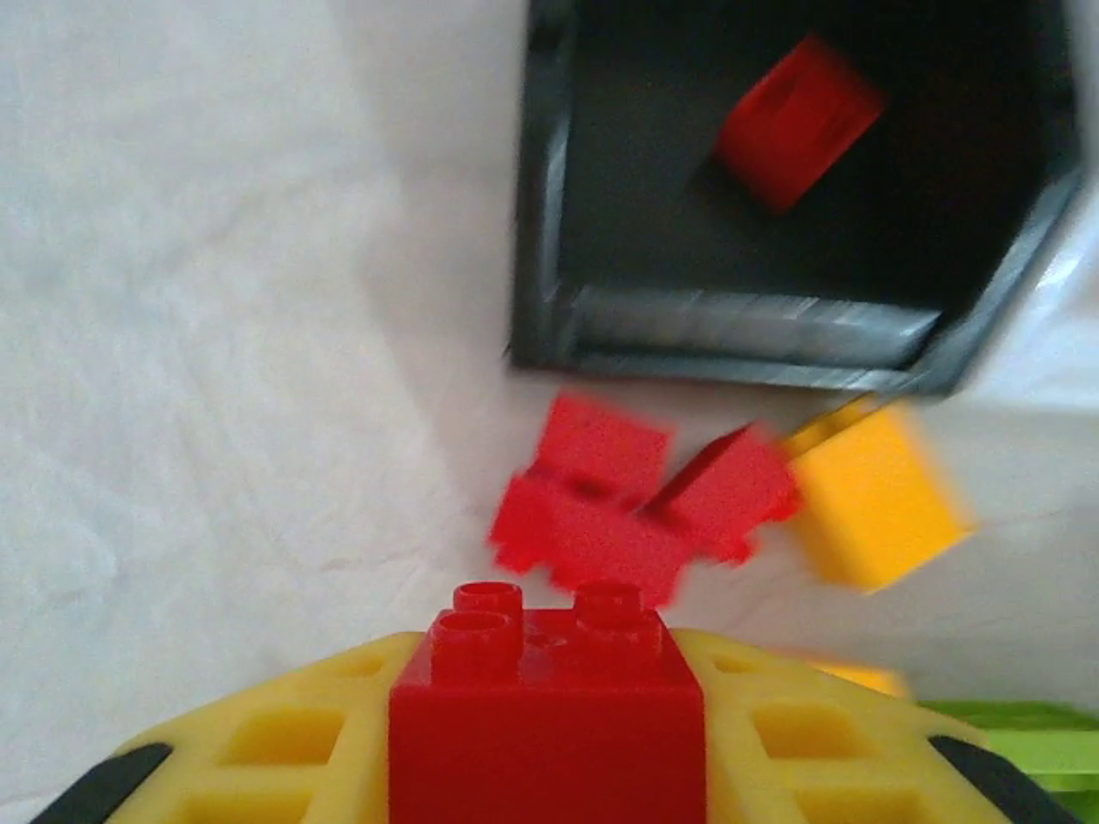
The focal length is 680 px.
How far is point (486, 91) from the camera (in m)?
0.218
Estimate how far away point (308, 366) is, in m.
0.198
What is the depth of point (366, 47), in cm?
21.8
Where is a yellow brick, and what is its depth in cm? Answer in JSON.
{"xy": [876, 498], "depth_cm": 17.0}
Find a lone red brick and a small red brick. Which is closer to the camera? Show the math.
Lone red brick: pixel (799, 121), depth ~ 19.5 cm
Small red brick: pixel (546, 704), depth ~ 6.5 cm
Comparison: 6.5 < 19.5
Closer to the camera: small red brick
